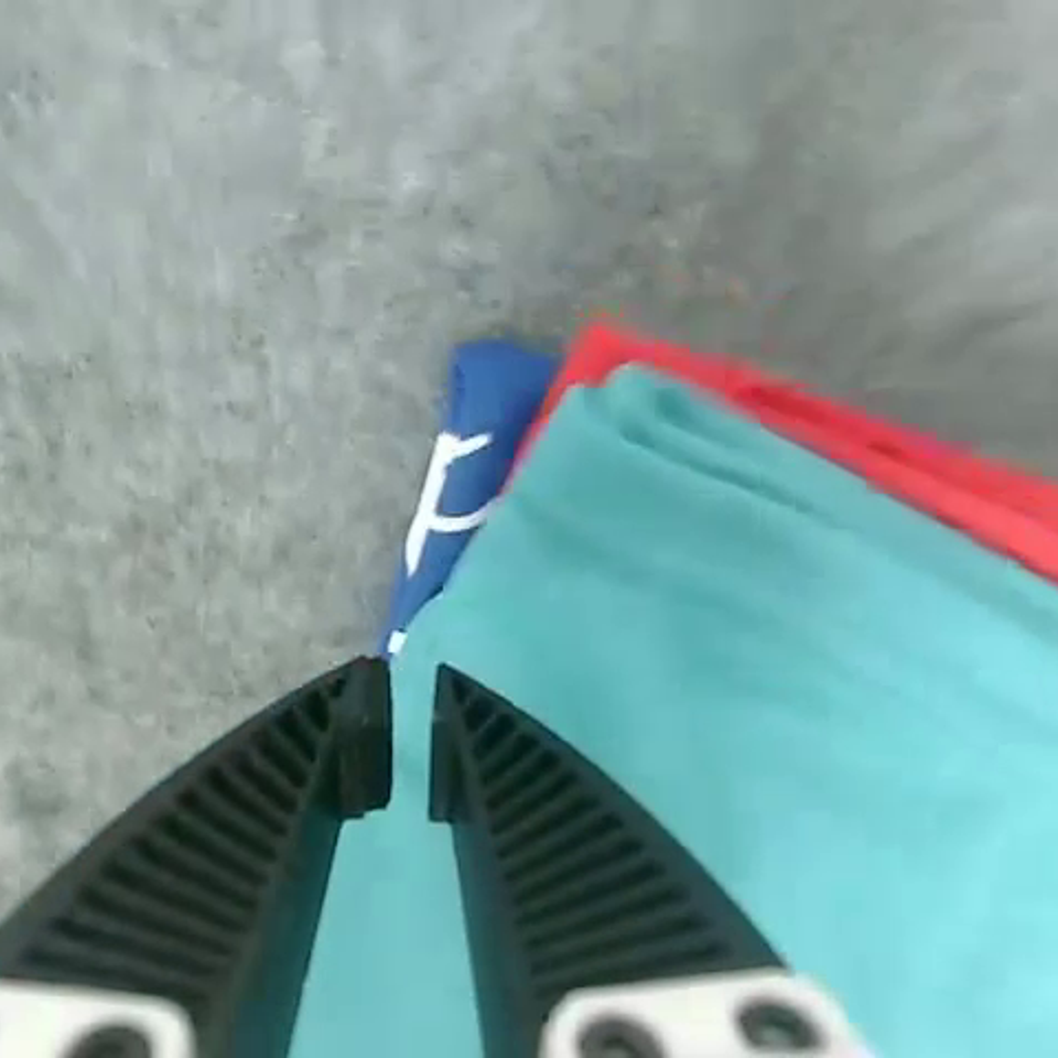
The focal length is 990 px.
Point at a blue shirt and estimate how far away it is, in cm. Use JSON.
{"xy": [486, 422], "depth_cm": 17.3}
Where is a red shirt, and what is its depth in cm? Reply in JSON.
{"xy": [884, 452], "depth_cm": 15.0}
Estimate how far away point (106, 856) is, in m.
0.09
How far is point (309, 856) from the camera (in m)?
0.10
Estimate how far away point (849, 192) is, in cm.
18.8
